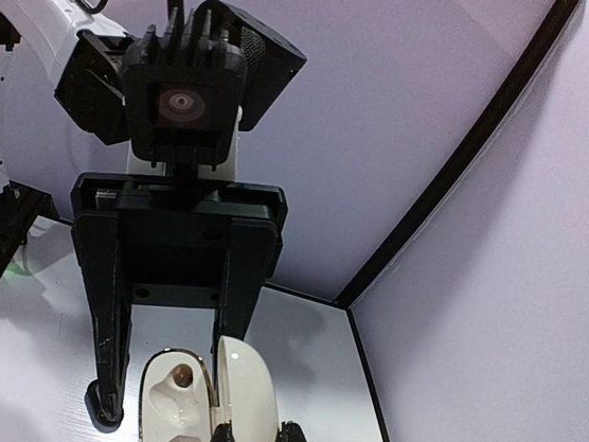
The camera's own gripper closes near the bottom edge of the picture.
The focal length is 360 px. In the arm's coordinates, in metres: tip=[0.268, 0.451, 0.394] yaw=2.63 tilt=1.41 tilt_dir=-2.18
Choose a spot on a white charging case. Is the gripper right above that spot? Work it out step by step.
White charging case: at (180, 407)
Going straight down, the gripper lands at: (259, 439)
Offset right in the picture ≈ -0.020 m
Offset up in the picture ≈ 0.012 m
Picture right, in the arm's axes = (cos(yaw), sin(yaw)) = (cos(2.63), sin(2.63)) = (-0.872, 0.490)
Picture up, in the arm's axes = (-sin(yaw), cos(yaw)) = (-0.490, -0.872)
Move = offset right · picture right + offset up · picture up = -0.020 · (-0.872, 0.490) + 0.012 · (-0.490, -0.872) = (0.012, -0.020) m
Target = tip + move = (0.268, 0.451) + (0.012, -0.020) = (0.280, 0.431) m
Distance to move = √(0.012² + (-0.020)²) = 0.023 m
Lined up (within 0.02 m)? 0.023 ≥ 0.02, so no
